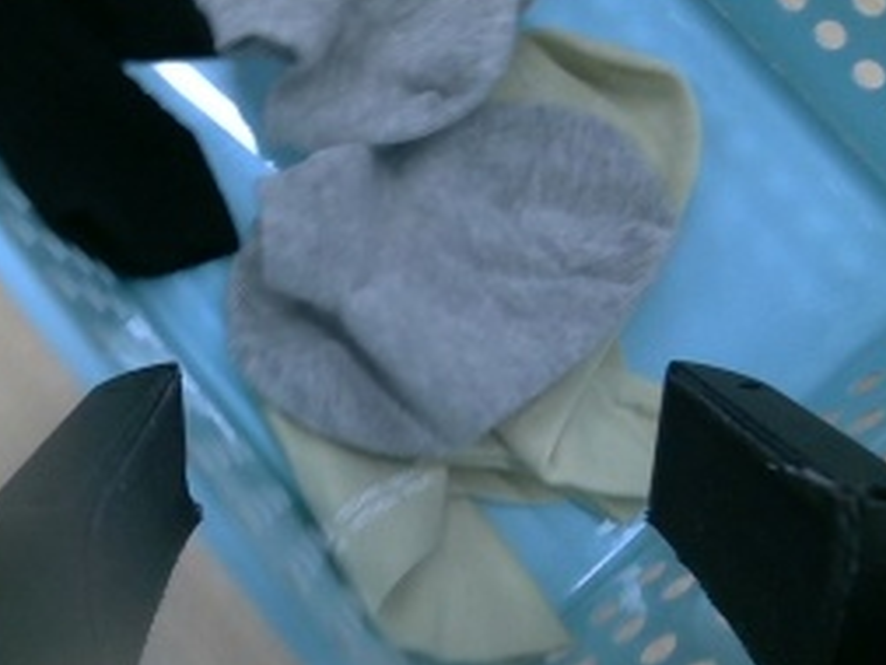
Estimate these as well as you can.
Input: Width across the grey sock located at (450, 264), please.
Output: 7.6 centimetres
Input: Distance of the grey sock located at (450, 264) from the lens?
Output: 19.8 centimetres
Input: How long is the grey sock located at (450, 264), measured along its longest visible side?
Output: 12.1 centimetres
